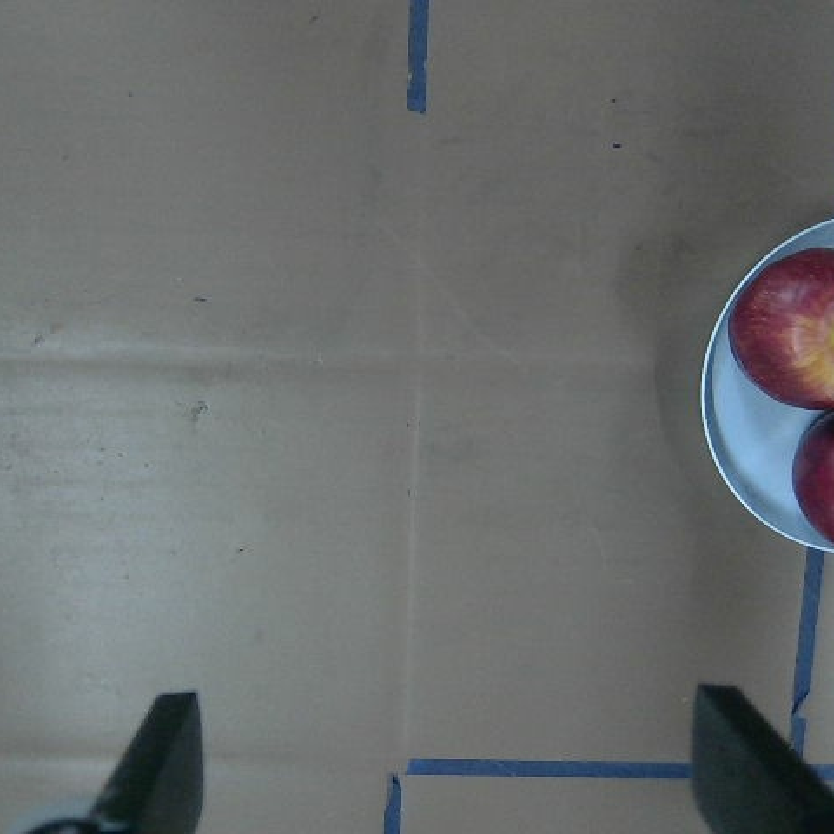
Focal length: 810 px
The sideways correction needed to align the end effector with the plate at pixel column 751, row 430 is 0.188m to the right.
In tool coordinates, the vertical delta from the gripper's pointing axis to the plate at pixel column 751, row 430 is 0.023m up.
To be level with the plate at pixel column 751, row 430, the gripper must still advance 0.288m.
